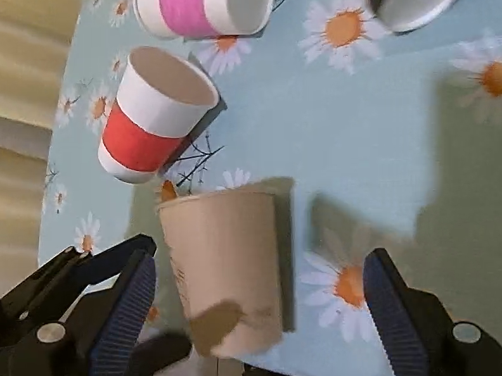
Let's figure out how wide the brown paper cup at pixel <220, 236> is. To fit around the brown paper cup at pixel <220, 236>, the fingers should spread 5.7 cm.
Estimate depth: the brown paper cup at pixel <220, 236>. The z-distance from the camera to the brown paper cup at pixel <220, 236> is 19.3 cm.
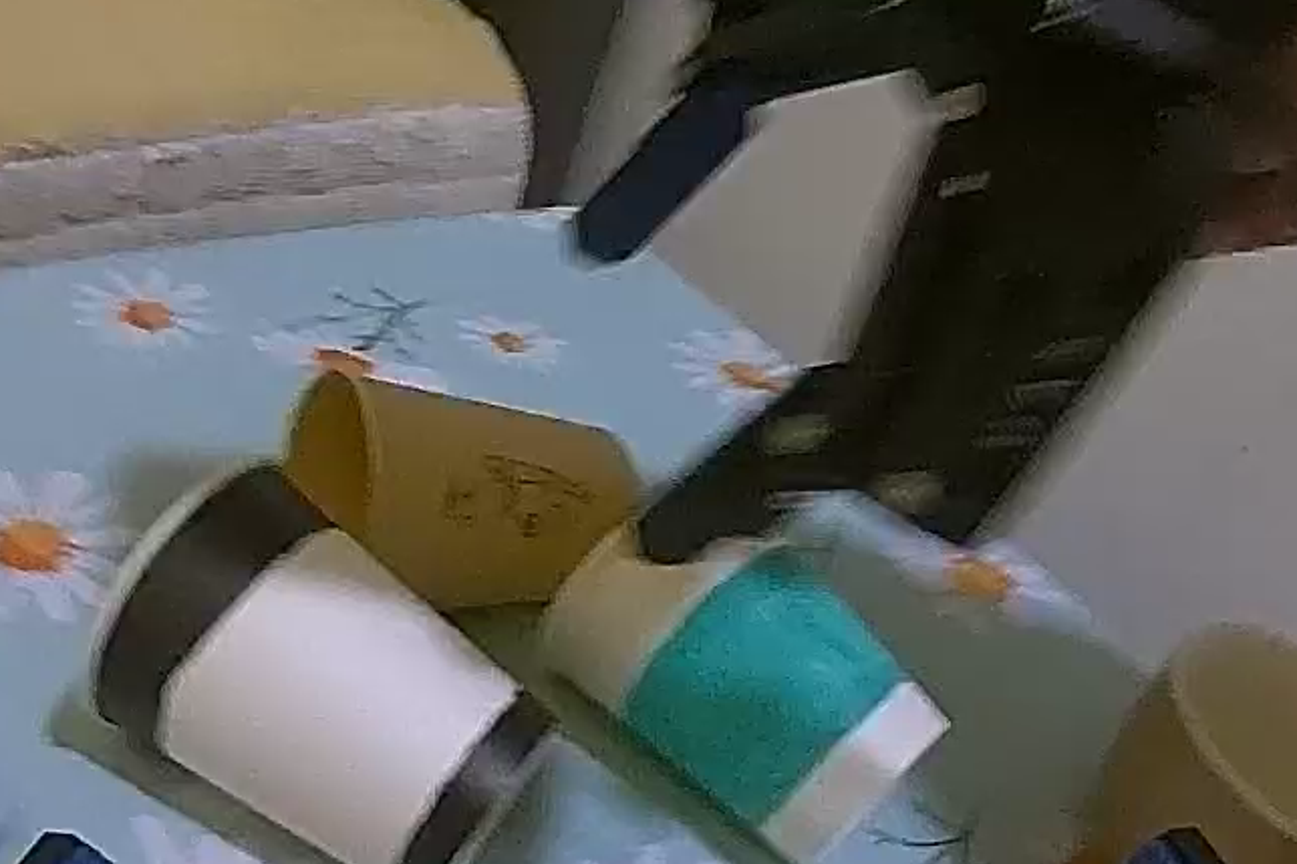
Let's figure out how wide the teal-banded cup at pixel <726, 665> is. To fit around the teal-banded cup at pixel <726, 665>, the fingers should spread 6.1 cm.
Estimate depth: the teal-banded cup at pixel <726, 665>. The z-distance from the camera to the teal-banded cup at pixel <726, 665> is 30.4 cm.
